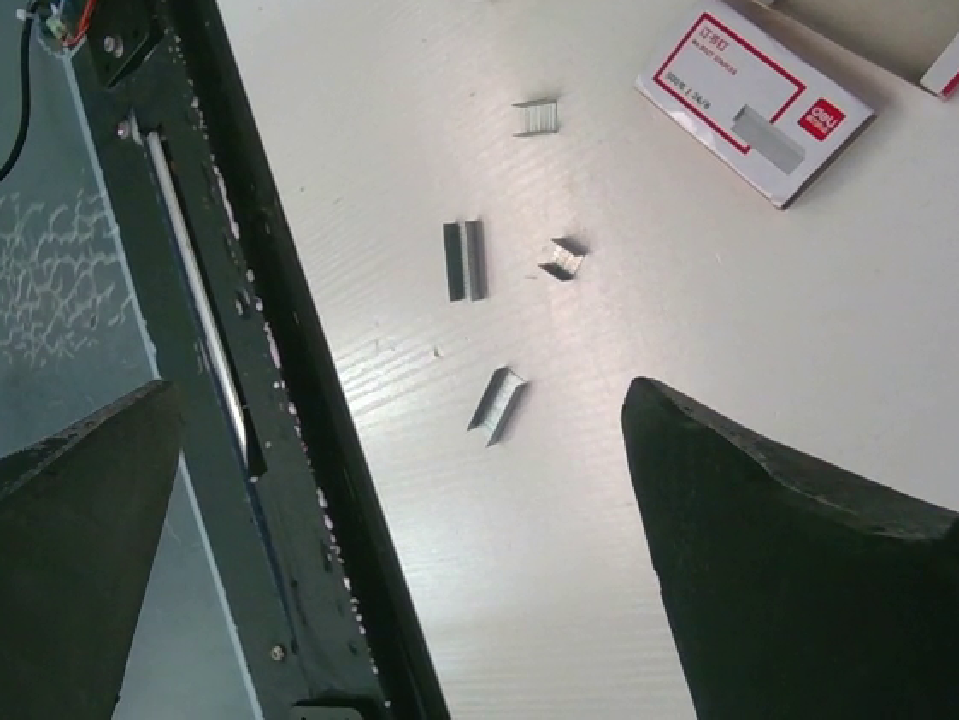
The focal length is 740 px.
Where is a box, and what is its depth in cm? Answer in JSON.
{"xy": [773, 117], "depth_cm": 23.4}
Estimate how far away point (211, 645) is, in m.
0.50
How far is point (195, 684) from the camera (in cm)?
51.7
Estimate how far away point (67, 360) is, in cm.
58.1
